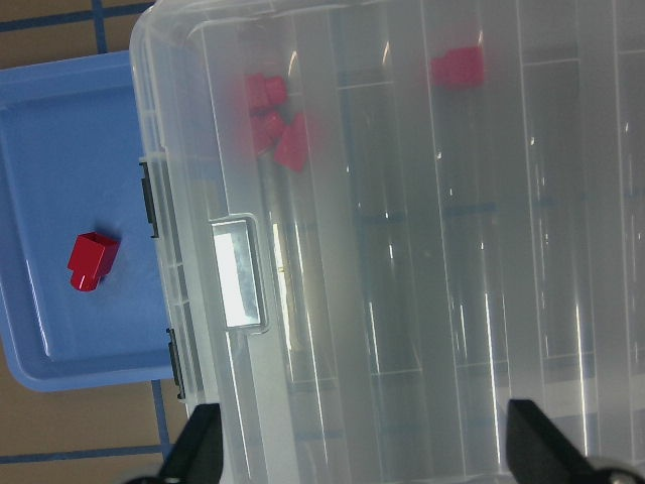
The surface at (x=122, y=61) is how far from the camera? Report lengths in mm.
Roughly 447 mm from the viewpoint.
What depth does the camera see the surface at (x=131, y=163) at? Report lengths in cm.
48.1 cm, roughly.
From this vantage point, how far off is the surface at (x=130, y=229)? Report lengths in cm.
It's roughly 49.0 cm from the lens.
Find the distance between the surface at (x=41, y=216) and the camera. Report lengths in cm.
The camera is 49.1 cm from the surface at (x=41, y=216).
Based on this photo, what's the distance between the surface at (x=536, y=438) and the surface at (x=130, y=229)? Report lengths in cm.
Best guess: 45.5 cm.
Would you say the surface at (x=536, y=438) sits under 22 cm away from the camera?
Yes
